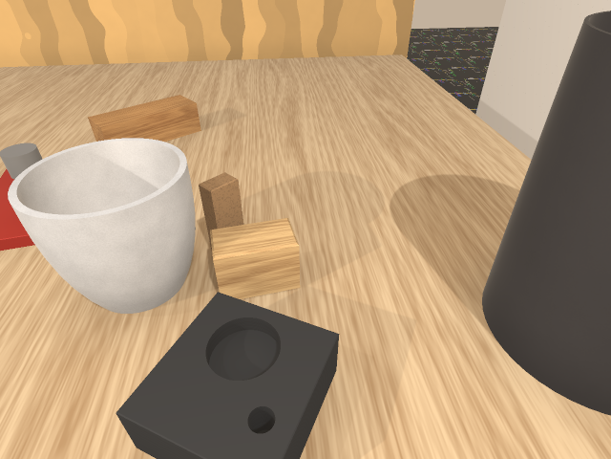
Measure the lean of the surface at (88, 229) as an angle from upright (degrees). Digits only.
0
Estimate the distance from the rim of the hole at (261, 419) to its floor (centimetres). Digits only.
2.1
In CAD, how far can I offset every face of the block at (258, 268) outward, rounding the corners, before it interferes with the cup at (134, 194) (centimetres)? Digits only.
1.0
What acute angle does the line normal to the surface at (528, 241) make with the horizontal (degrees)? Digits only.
0
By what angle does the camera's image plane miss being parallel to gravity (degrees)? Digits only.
37
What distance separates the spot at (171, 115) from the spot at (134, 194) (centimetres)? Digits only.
21.0
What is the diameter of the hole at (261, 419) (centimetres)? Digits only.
1.2
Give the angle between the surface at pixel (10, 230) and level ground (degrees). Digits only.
0
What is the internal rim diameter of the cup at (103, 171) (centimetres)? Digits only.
8.7
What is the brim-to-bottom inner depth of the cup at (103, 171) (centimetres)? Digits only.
8.5
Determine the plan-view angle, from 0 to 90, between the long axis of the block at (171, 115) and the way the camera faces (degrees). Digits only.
48
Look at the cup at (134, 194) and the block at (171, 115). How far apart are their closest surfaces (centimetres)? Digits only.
17.3
